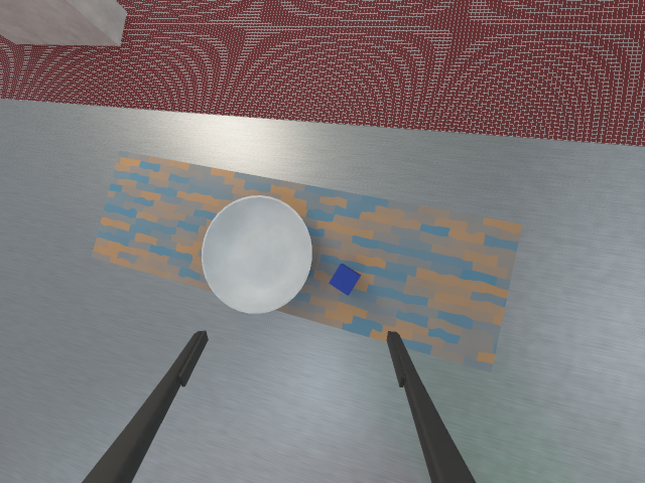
Input: depth from camera for the cube at (345, 279)
Output: 36.4 cm
Input: whats closer to the camera point (257, 94) or the bowl at (256, 254)
Output: The bowl at (256, 254)
Input: Roughly how far is point (257, 94) from the bowl at (256, 254) in the actual scene?
Output: 104.9 cm
Input: Give the 3D distance separating point (178, 213) and the cube at (345, 279).
Output: 30.9 cm
